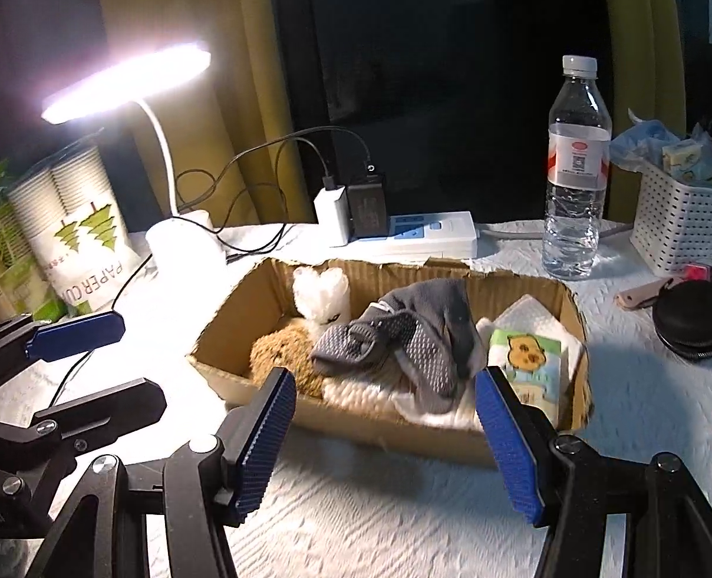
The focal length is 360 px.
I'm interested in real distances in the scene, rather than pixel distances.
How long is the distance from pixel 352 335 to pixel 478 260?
0.708 feet

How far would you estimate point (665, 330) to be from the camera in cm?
22.2

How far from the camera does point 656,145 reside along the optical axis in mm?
262

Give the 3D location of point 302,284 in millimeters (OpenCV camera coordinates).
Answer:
(-41, -3, 279)

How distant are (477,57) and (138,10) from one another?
0.68m

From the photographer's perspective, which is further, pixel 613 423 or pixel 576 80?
pixel 576 80

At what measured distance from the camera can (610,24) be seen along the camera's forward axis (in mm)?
509

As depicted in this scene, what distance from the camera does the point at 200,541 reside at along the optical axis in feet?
0.16

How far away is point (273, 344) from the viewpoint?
27.7 centimetres

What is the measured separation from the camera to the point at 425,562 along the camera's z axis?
16.3cm

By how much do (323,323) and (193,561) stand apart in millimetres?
240

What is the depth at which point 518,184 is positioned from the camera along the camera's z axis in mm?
819

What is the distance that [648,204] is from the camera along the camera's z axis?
1.010 feet

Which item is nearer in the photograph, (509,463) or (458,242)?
(509,463)

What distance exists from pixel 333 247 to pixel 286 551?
0.32m

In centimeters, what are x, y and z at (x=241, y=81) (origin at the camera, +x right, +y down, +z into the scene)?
(-18.9, -32.8, 49.1)

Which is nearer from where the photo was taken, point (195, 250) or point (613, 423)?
point (613, 423)
